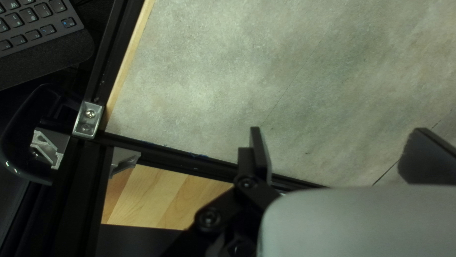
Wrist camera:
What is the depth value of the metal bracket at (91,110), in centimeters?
~24.8 centimeters.

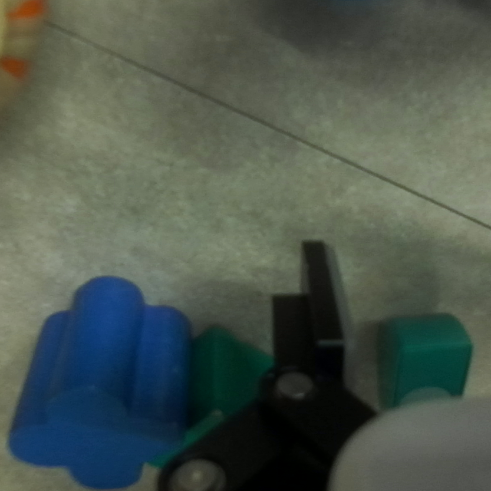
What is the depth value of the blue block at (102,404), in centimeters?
~15.8 centimeters.

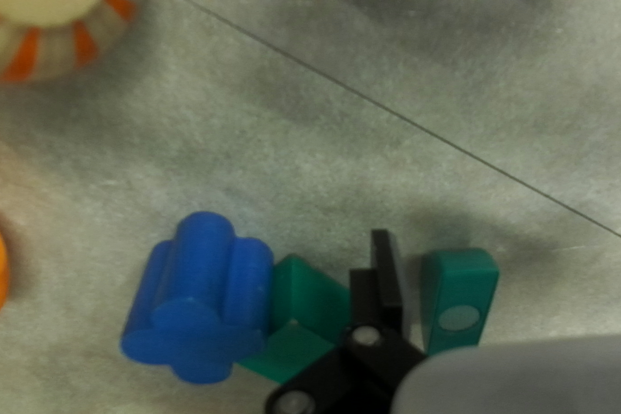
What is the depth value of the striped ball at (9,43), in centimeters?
~8.6 centimeters.

